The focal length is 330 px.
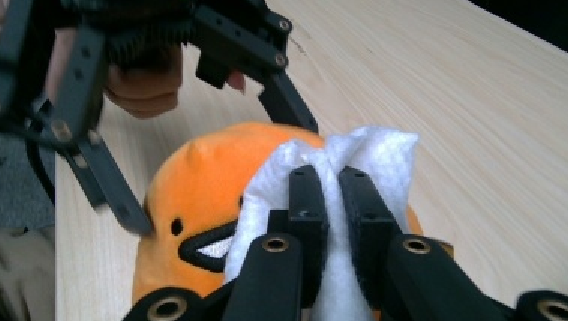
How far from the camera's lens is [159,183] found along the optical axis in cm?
13.9

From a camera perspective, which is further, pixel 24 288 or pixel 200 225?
pixel 24 288

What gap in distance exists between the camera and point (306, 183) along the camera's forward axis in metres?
0.090

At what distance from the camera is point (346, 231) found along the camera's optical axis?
8.5 cm

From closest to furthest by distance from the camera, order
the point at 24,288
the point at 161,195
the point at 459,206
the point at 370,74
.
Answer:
the point at 161,195 < the point at 459,206 < the point at 24,288 < the point at 370,74

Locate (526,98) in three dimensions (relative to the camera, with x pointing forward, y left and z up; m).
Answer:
(0.348, -0.266, 0.068)

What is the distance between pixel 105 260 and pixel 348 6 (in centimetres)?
46.4

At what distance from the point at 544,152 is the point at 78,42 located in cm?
35.9

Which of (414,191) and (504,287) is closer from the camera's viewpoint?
(504,287)

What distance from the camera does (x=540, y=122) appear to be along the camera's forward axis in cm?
32.0

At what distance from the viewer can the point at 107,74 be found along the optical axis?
14.1 centimetres

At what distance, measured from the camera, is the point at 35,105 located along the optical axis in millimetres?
127

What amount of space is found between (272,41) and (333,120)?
14.4 cm

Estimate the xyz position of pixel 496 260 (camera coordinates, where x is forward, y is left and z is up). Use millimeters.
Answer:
(214, -144, -68)

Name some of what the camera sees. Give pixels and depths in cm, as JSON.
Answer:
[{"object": "white wipe", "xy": [366, 161], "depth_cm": 11.6}, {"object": "toy", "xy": [201, 191], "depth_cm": 11.5}]

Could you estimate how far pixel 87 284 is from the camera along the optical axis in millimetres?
196

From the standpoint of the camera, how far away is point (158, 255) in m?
0.130

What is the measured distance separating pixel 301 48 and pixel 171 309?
0.384 metres
